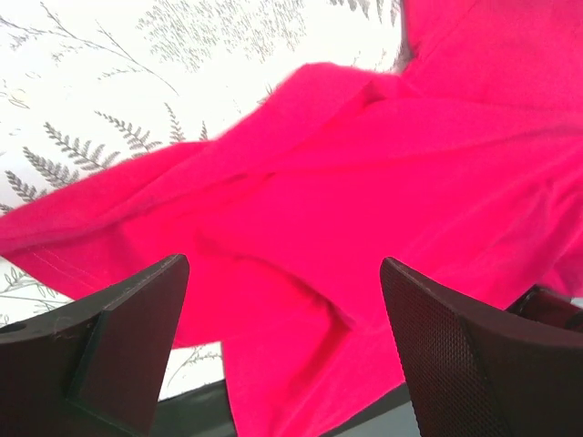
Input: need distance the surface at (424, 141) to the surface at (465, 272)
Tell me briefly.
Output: About 17.4 cm.
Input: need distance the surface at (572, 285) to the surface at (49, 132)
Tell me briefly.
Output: About 62.0 cm.
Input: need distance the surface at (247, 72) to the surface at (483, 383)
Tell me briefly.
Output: About 24.0 cm.
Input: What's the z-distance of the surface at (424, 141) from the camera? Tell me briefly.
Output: Looks like 30.0 cm.
